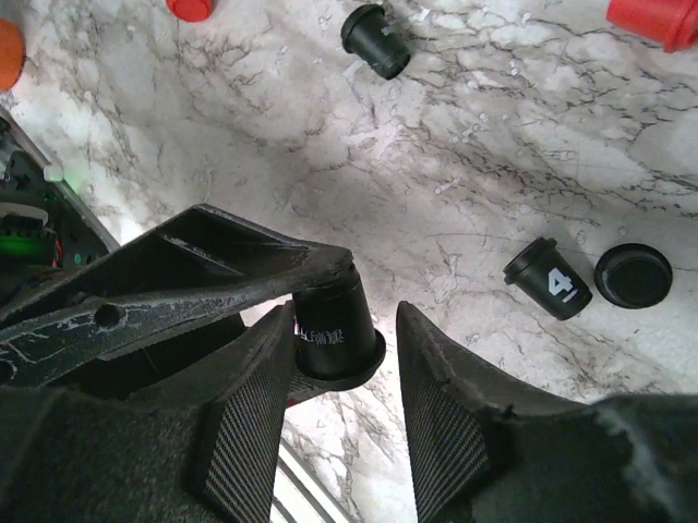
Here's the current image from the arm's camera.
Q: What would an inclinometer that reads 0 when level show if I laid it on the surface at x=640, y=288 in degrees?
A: 3
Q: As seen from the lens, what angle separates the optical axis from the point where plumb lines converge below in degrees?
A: 26
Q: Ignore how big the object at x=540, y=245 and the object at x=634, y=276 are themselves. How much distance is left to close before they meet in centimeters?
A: 2.6
